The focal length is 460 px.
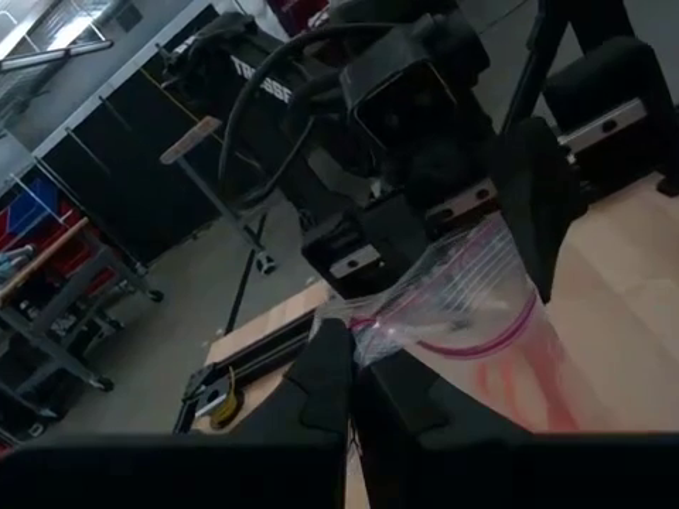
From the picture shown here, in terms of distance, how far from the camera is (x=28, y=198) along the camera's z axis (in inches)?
157.05

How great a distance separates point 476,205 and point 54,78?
4963 mm

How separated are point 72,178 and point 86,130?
0.494m

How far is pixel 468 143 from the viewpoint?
0.795 feet

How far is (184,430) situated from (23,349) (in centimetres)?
337.5

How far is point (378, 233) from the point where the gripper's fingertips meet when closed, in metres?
0.134

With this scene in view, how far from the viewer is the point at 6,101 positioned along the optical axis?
4025mm

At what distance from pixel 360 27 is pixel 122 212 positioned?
4.716 m

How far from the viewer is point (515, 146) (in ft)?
0.678

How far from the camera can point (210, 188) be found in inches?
108.68

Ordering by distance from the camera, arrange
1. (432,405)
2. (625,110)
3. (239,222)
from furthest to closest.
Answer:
1. (239,222)
2. (625,110)
3. (432,405)

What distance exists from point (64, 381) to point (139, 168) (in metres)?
2.046

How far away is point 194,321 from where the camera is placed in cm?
310.0

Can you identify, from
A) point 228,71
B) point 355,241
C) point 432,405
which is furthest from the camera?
point 228,71

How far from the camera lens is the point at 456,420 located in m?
0.062

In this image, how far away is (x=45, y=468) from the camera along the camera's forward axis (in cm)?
3.4

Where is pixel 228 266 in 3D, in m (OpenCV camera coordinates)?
(-0.875, 0.095, 3.557)

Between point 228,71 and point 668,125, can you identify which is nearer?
point 668,125

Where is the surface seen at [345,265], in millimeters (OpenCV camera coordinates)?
(3, 6, 267)

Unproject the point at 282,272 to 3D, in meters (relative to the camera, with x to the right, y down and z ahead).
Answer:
(-0.363, 0.112, 2.871)

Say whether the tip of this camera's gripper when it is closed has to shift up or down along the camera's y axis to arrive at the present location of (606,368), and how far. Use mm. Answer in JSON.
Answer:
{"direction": "down", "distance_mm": 75}

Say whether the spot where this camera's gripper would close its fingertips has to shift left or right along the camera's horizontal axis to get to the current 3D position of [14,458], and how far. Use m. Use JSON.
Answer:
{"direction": "left", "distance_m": 0.029}

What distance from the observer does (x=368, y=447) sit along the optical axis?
8.5cm

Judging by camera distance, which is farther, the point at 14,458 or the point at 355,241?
the point at 355,241

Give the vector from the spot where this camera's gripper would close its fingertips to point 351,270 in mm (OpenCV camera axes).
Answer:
(3, -10, 161)

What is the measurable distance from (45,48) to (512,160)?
4941 mm

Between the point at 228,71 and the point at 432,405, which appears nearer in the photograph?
the point at 432,405
